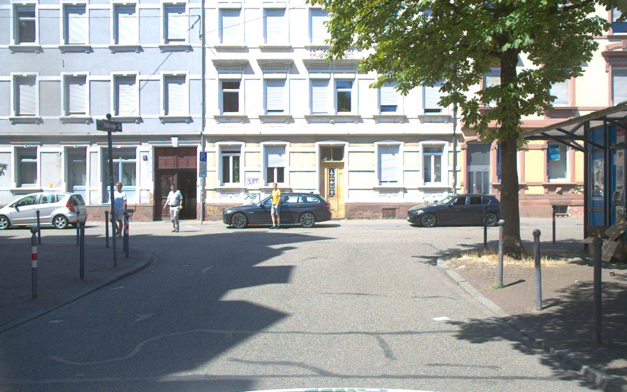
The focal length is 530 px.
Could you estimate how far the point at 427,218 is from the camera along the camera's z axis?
23.2m

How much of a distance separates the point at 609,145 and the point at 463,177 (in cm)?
1661

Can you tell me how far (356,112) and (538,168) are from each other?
9.94 meters

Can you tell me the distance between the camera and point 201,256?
12943 millimetres

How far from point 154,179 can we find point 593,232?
22133 millimetres

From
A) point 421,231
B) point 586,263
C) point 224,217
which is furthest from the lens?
point 224,217

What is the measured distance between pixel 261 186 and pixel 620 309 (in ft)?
73.3

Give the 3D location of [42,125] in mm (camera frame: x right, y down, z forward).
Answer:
(-14592, -3397, 27856)

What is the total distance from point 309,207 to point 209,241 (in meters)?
7.16

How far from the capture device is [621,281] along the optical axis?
8.17 metres

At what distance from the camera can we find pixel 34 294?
8.12 metres

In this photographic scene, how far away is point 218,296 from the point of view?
792 centimetres

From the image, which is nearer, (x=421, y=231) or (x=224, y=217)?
(x=421, y=231)

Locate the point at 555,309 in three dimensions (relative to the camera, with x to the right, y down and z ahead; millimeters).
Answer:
(3044, 1428, 6784)

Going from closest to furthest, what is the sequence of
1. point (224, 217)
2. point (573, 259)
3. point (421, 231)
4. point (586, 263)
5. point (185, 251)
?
point (586, 263), point (573, 259), point (185, 251), point (421, 231), point (224, 217)

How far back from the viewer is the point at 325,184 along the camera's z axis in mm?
28091

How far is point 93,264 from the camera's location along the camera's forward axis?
11335 millimetres

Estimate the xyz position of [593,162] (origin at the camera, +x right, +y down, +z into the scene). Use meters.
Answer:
(6.28, -0.66, 12.06)

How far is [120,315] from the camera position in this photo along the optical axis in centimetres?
681

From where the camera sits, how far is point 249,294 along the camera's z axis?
26.5 ft

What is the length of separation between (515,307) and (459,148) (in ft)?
70.7

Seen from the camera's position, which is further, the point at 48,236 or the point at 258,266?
the point at 48,236

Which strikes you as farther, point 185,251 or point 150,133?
point 150,133
